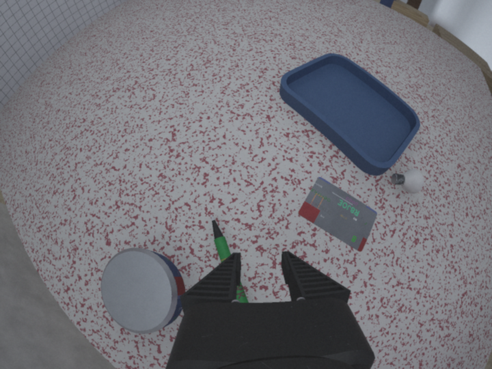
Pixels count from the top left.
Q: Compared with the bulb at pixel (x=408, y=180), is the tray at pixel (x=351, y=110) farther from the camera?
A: Yes
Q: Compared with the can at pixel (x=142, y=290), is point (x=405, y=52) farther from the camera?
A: Yes
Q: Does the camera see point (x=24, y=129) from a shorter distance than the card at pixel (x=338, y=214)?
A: No
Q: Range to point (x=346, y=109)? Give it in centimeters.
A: About 29.1 centimeters
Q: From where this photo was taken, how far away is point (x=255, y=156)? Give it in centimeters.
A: About 26.5 centimeters
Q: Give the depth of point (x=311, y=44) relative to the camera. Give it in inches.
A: About 14.5 inches
